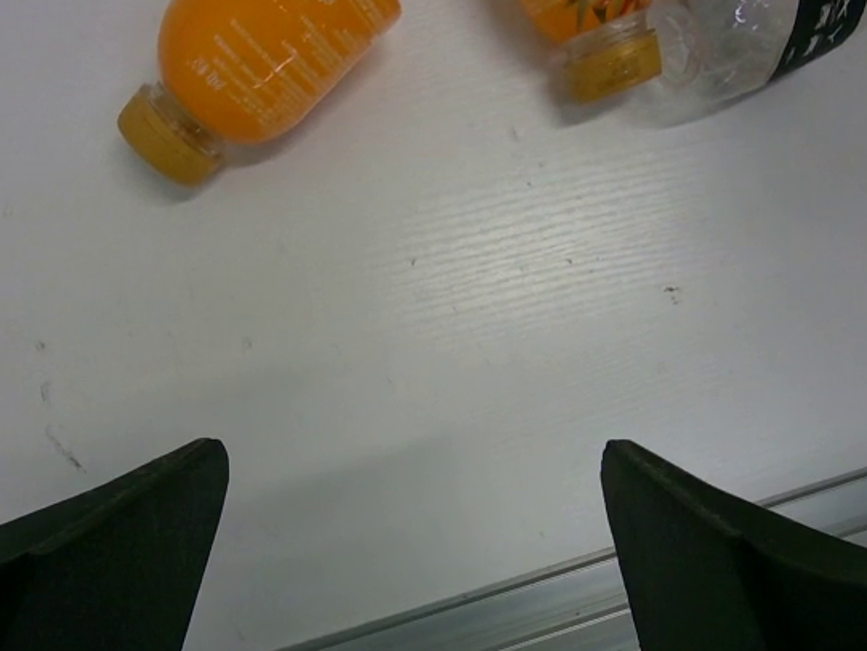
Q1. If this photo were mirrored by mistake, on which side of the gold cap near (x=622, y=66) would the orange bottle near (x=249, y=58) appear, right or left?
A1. right

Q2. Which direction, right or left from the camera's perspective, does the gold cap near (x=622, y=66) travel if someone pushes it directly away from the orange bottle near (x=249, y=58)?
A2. right

